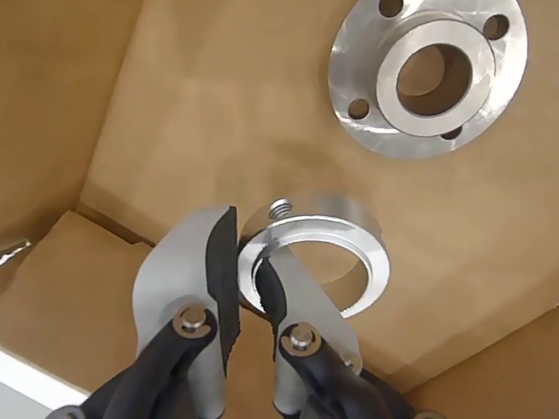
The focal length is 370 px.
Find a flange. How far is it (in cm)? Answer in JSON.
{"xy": [432, 78], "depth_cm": 11.4}
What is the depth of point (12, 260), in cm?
15.5
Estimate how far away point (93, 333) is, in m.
0.14
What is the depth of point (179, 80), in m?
0.13
